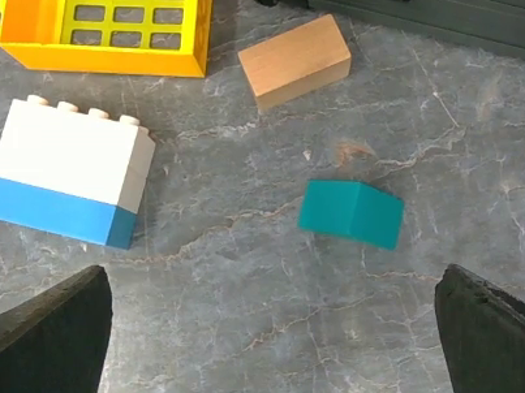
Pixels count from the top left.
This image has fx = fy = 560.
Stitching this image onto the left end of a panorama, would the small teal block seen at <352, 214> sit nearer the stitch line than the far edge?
yes
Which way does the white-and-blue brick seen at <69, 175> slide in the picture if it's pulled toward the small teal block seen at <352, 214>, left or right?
right
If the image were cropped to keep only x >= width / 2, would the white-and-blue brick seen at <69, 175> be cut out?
yes
